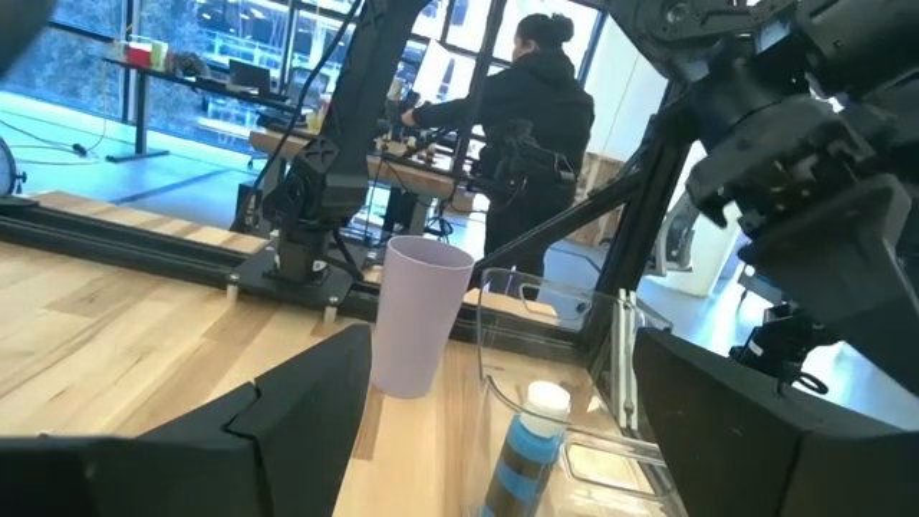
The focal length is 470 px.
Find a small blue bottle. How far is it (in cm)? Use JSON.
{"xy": [534, 440], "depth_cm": 26.9}
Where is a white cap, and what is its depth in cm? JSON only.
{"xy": [547, 402], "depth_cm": 27.0}
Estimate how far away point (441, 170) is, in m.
1.939
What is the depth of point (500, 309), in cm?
56.8
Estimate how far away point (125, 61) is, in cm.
357.9
